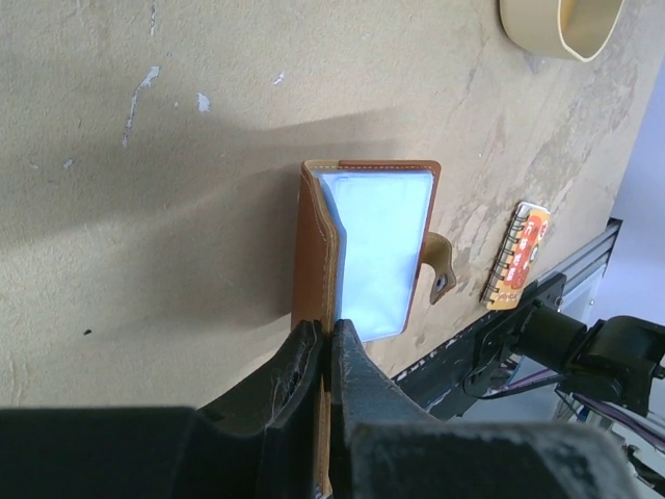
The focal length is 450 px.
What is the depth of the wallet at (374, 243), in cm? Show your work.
Physical size ≈ 9.4 cm
Endpoints: (374, 160), (374, 339)
Apparent size = 339 - 160 = 179 px
Distance = focal length · physical size / apparent size = 450 · 9.4 / 179 = 23.6 cm
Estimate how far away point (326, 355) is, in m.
0.116
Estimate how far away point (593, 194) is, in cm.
56.9
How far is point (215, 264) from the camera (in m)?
0.207
